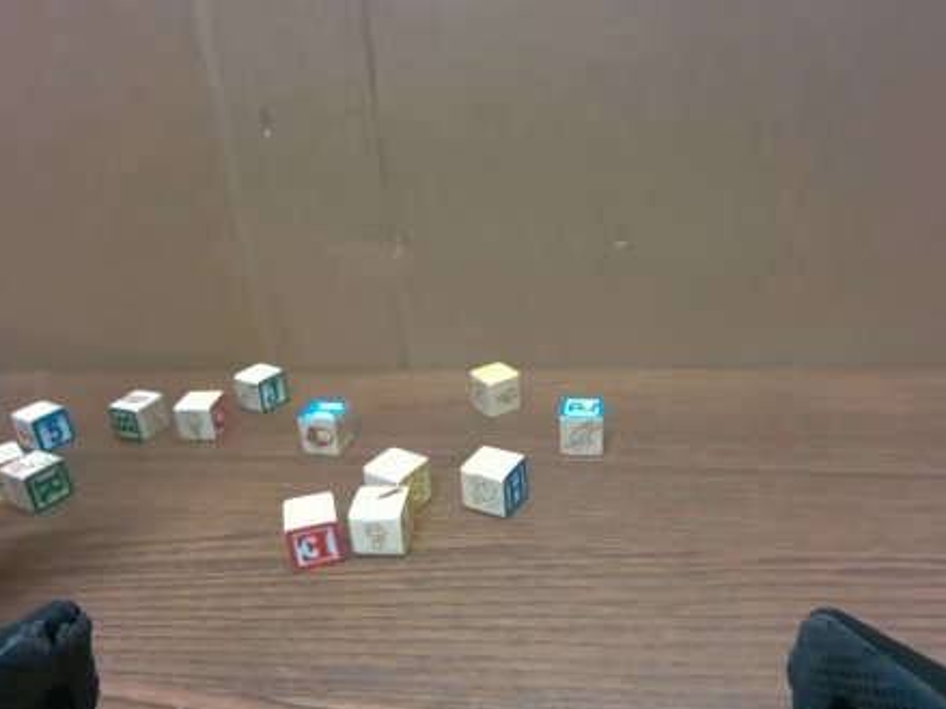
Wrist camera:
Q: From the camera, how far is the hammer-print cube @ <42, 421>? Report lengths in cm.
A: Maybe 54.0 cm.
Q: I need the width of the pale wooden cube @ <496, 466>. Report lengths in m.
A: Around 0.041 m across.
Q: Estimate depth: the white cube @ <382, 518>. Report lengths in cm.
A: About 39.5 cm.
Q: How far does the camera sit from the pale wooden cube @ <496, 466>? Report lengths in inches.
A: It's 17.1 in away.
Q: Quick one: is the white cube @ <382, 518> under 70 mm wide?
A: Yes.
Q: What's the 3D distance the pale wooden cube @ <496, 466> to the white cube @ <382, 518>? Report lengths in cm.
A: About 8.0 cm apart.
